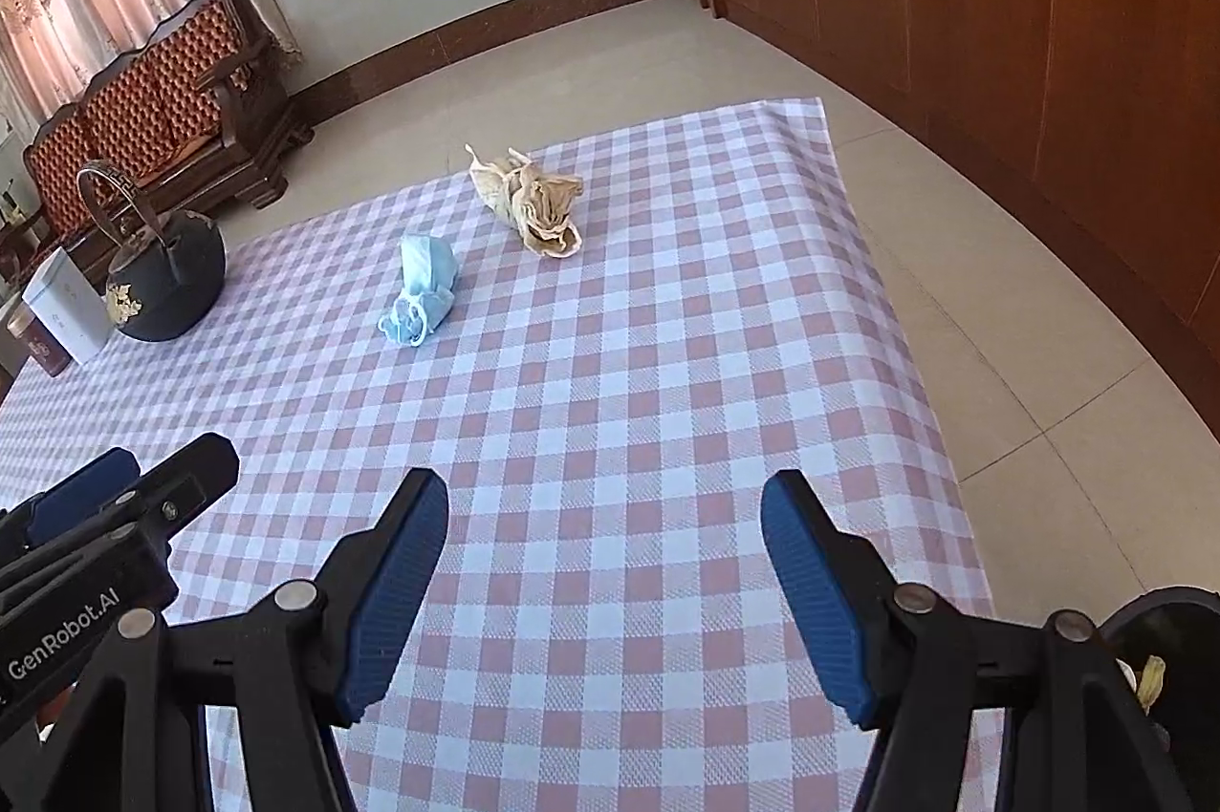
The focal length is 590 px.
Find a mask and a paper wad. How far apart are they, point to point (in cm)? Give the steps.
Mask: pixel (420, 293), depth ≈ 33.8 cm
Paper wad: pixel (534, 203), depth ≈ 33.5 cm
Gap in the image plane ≈ 8.7 cm
Depth gap = 33.8 − 33.5 = 0.3 cm
Distance = √(gap in the image plane² + depth gap²) = √(8.7² + 0.3²) = 8.7 cm
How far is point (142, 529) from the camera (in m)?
0.092
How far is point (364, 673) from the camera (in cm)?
6.6
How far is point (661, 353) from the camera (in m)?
0.285
